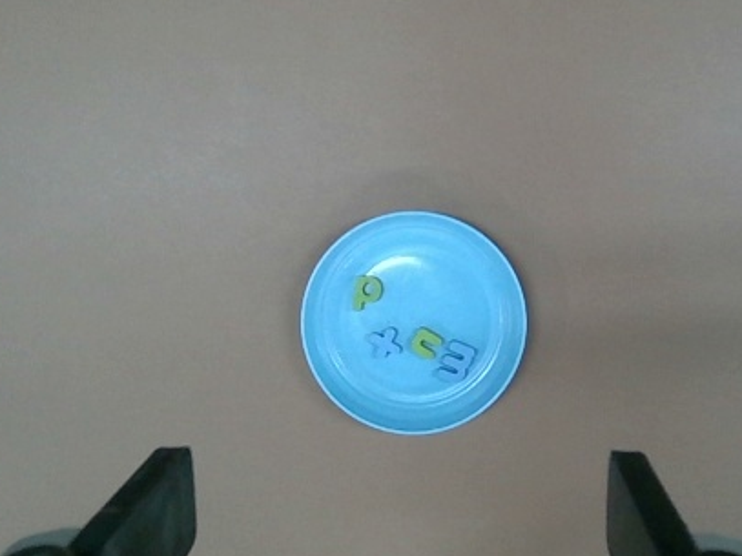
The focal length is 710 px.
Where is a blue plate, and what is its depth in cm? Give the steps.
Pixel: (412, 307)
Endpoints: (301, 322), (525, 322)
Size in pixels = 525 - 301 = 224 px
True size ≈ 19.9 cm
Distance from the camera = focal length * true size / size in pixels = 710 * 19.9 / 224 = 63.1 cm
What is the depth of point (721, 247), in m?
0.650
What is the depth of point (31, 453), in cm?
65.0
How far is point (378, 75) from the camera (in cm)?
64.1
